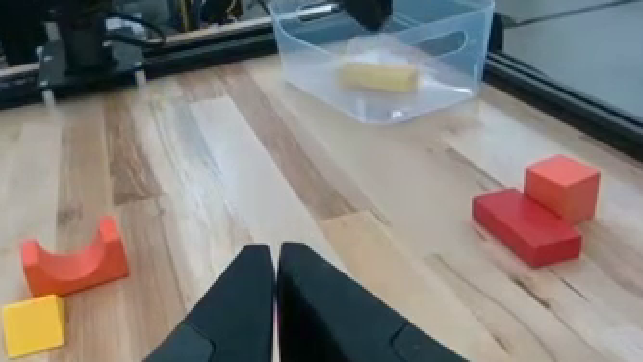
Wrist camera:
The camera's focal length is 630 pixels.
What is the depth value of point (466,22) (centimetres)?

about 55.7 centimetres

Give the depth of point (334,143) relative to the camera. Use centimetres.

about 53.4 centimetres

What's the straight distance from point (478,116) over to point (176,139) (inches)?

about 10.5 inches

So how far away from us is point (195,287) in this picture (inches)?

about 14.6 inches

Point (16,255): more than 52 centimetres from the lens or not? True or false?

false

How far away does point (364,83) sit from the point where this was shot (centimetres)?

about 56.0 centimetres

